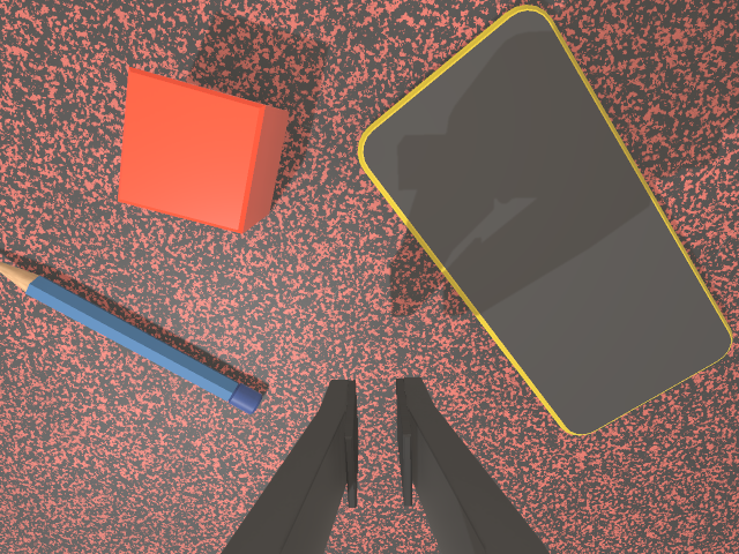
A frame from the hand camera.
- Could you estimate how far the phone at <545, 224> is from the camera (cm)? Digits only.
= 15.6
- I need to know: is the pencil at <133, 338> nearer the camera than the block at <199, 152> is?
= No.
- Depth ordering question: the point at <555, 532> in front of the point at <476, 201> relative to the camera?
= No.
- Estimate how far from the lens the point at <730, 426> is. Report lengths in cm. Digits only.
= 19.1
- How far back from the lens is the point at <641, 412> (cm)? Digits only.
= 19.0
- Estimate the true distance between the point at <5, 343> and the phone at <545, 224>. Report lengths in cm. Digits only.
= 22.5
- I want to know how far the point at <202, 236> is from the camera. Report lengths in cm. Digits only.
= 16.7
